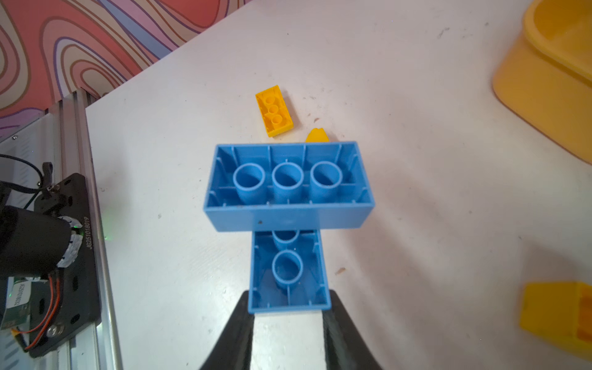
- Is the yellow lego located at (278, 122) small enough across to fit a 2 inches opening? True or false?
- true
